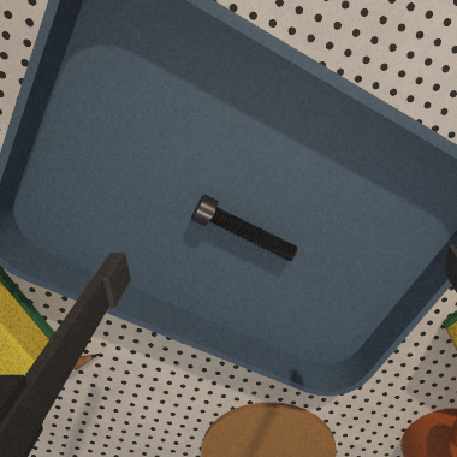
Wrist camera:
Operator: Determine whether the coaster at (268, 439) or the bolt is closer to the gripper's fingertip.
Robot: bolt
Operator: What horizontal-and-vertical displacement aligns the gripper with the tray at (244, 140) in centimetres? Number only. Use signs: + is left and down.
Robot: [2.1, -1.4]
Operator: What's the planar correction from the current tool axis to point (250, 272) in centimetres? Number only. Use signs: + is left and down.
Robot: [2.1, 6.8]
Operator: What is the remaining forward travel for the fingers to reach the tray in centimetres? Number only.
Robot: 9.1
